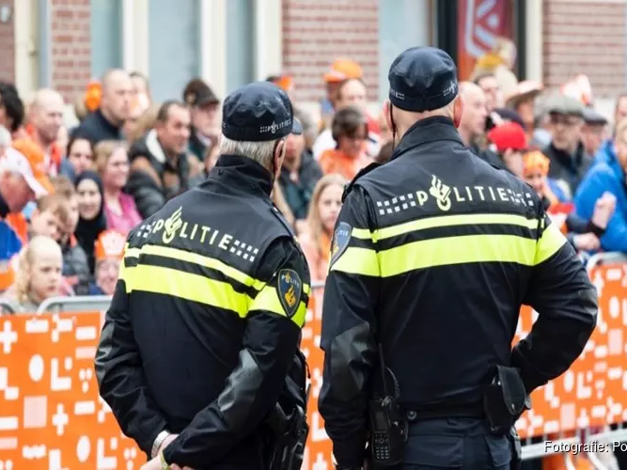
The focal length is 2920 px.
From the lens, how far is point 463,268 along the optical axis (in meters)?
8.93

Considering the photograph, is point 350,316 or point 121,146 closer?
point 350,316

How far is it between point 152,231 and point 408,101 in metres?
0.92

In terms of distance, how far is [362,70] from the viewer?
1123 inches

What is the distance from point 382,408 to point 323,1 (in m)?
19.3

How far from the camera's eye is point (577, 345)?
9536mm

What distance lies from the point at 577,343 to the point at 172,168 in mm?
9584

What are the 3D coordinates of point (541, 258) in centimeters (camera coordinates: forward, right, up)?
(930, 73, -8)

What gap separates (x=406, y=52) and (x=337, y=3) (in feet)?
61.7

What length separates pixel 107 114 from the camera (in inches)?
798

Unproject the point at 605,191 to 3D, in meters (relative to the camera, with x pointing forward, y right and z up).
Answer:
(17.92, 1.79, 0.27)

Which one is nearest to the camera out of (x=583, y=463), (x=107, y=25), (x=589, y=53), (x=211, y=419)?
(x=211, y=419)

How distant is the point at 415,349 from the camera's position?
887 cm

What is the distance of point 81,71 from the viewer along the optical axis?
24.7 m

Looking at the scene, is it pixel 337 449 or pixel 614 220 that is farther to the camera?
pixel 614 220

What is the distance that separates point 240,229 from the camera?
8.69m

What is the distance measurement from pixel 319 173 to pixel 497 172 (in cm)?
1021

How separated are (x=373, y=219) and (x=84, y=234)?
28.6 feet

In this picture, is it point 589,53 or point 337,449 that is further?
point 589,53

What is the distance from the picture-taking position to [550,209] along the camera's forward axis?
61.0 ft

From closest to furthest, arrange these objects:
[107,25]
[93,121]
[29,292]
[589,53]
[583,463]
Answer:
[29,292] → [583,463] → [93,121] → [107,25] → [589,53]

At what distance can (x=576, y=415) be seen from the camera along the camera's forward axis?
16395 millimetres

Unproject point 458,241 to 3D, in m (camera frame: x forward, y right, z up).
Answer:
(8.96, 0.44, -0.02)
